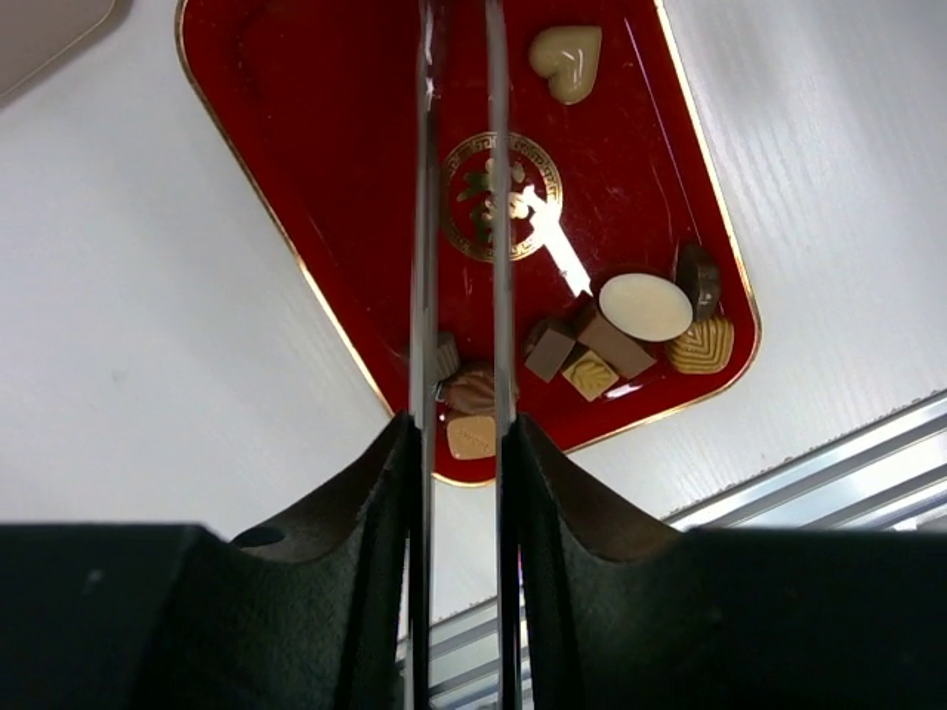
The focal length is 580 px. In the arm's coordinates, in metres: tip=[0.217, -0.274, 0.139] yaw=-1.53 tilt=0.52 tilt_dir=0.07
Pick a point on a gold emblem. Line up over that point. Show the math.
Gold emblem: at (468, 210)
Going straight down, the gripper lands at: (468, 304)
Error right in the image ≈ 0.000 m
Error up in the image ≈ 0.042 m
Image right, in the arm's axes = (cos(yaw), sin(yaw)) = (cos(-1.53), sin(-1.53)) = (0.041, -0.999)
Image up, in the arm's axes = (-sin(yaw), cos(yaw)) = (0.999, 0.041)
Move = error right × image right + error up × image up = 0.000 × (0.041, -0.999) + 0.042 × (0.999, 0.041) = (0.042, 0.002) m
New position = tip + move = (0.217, -0.274) + (0.042, 0.002) = (0.259, -0.272) m
Distance to move = √(0.042² + 0.002²) = 0.042 m
Lined up to begin with (within 0.02 m)? 0.042 ≥ 0.02, so no
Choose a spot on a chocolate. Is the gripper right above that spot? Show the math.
Chocolate: at (699, 272)
Going straight down, the gripper lands at: (468, 304)
Error right in the image ≈ 0.096 m
Error up in the image ≈ 0.019 m
Image right, in the arm's axes = (cos(yaw), sin(yaw)) = (cos(-1.53), sin(-1.53)) = (0.041, -0.999)
Image up, in the arm's axes = (-sin(yaw), cos(yaw)) = (0.999, 0.041)
Move = error right × image right + error up × image up = 0.096 × (0.041, -0.999) + 0.019 × (0.999, 0.041) = (0.023, -0.095) m
New position = tip + move = (0.217, -0.274) + (0.023, -0.095) = (0.240, -0.369) m
Distance to move = √(0.023² + (-0.095)²) = 0.098 m
Lined up (within 0.02 m)? 0.098 ≥ 0.02, so no
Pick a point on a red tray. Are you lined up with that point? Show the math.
Red tray: at (304, 82)
Going straight down, the gripper lands at: (468, 304)
Error right in the image ≈ -0.065 m
Error up in the image ≈ 0.093 m
Image right, in the arm's axes = (cos(yaw), sin(yaw)) = (cos(-1.53), sin(-1.53)) = (0.041, -0.999)
Image up, in the arm's axes = (-sin(yaw), cos(yaw)) = (0.999, 0.041)
Move = error right × image right + error up × image up = -0.065 × (0.041, -0.999) + 0.093 × (0.999, 0.041) = (0.090, 0.069) m
New position = tip + move = (0.217, -0.274) + (0.090, 0.069) = (0.307, -0.205) m
Distance to move = √(0.090² + 0.069²) = 0.113 m
Lined up (within 0.02 m)? 0.113 ≥ 0.02, so no
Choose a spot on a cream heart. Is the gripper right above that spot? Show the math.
Cream heart: at (564, 52)
Going straight down, the gripper lands at: (468, 304)
Error right in the image ≈ 0.036 m
Error up in the image ≈ 0.102 m
Image right, in the arm's axes = (cos(yaw), sin(yaw)) = (cos(-1.53), sin(-1.53)) = (0.041, -0.999)
Image up, in the arm's axes = (-sin(yaw), cos(yaw)) = (0.999, 0.041)
Move = error right × image right + error up × image up = 0.036 × (0.041, -0.999) + 0.102 × (0.999, 0.041) = (0.103, -0.032) m
New position = tip + move = (0.217, -0.274) + (0.103, -0.032) = (0.320, -0.306) m
Distance to move = √(0.103² + (-0.032)²) = 0.108 m
Lined up (within 0.02 m)? 0.108 ≥ 0.02, so no
